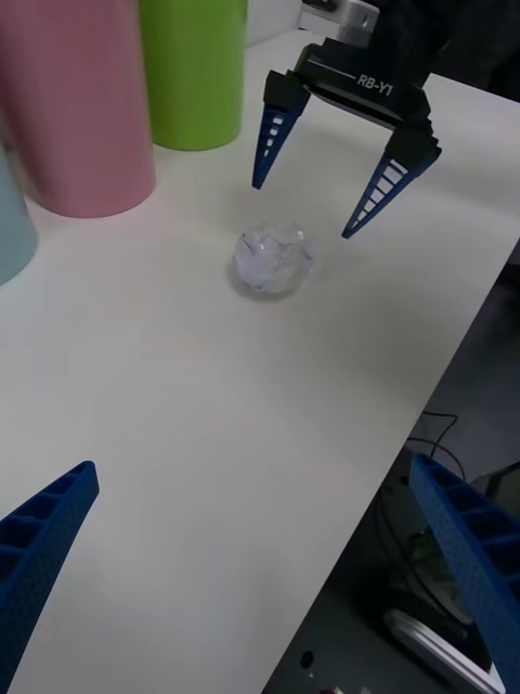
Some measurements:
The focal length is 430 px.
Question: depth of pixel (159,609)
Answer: 0.27 metres

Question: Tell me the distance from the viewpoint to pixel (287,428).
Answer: 0.35 metres

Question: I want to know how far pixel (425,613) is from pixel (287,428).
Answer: 0.55 metres

